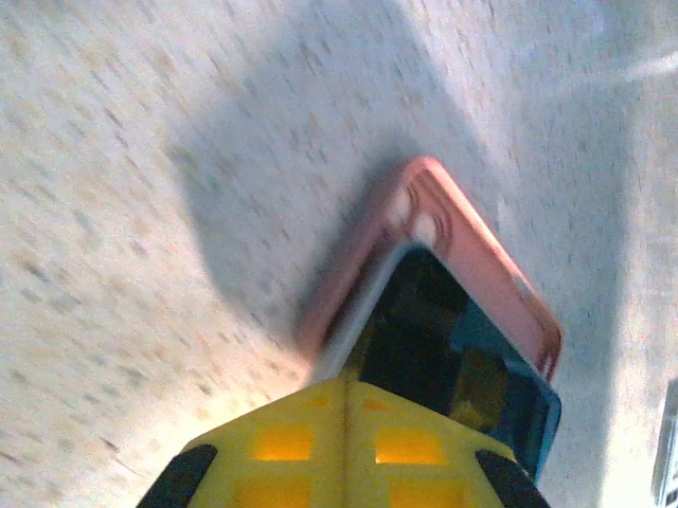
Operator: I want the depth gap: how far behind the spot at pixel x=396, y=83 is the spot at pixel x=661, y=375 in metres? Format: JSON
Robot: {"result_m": 0.238}
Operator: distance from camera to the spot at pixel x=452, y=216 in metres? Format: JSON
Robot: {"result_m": 0.155}
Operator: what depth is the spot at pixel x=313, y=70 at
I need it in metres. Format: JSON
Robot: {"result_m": 0.113}
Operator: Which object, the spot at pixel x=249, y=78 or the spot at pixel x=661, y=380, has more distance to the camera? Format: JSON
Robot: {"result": "spot at pixel x=661, y=380"}
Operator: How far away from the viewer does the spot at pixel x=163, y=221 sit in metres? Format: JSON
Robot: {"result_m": 0.093}
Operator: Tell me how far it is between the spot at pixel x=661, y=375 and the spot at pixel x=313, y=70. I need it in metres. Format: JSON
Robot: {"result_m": 0.428}
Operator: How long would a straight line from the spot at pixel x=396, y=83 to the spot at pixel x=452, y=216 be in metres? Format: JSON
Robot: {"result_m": 0.053}
